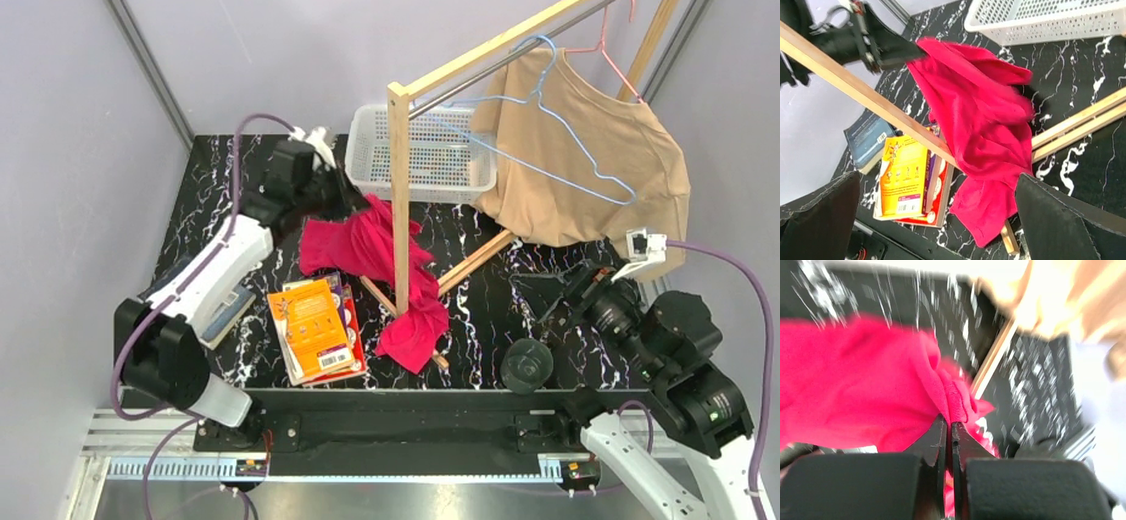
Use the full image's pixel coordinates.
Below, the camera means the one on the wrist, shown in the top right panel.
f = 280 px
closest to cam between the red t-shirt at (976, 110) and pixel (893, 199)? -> The red t-shirt at (976, 110)
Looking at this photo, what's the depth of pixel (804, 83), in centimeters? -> 42 centimeters
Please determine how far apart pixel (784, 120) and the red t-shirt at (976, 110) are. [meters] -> 0.62 meters
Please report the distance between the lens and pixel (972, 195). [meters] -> 0.47 meters
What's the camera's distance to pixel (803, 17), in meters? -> 0.37 meters
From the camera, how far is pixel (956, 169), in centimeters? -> 59 centimeters
